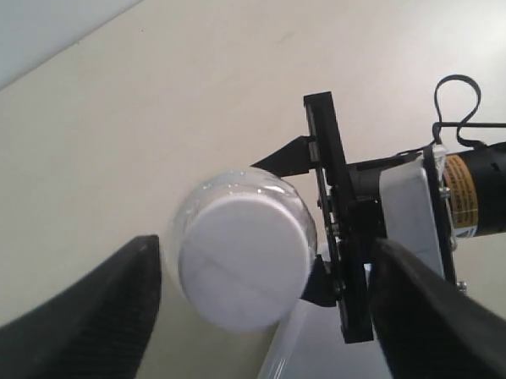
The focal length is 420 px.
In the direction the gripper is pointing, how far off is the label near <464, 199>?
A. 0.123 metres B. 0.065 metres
A

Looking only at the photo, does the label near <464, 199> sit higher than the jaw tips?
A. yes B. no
A

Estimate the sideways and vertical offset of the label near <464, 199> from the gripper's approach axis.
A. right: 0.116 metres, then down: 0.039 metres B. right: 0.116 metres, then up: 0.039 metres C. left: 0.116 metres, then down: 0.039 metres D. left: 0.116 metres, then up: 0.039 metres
A

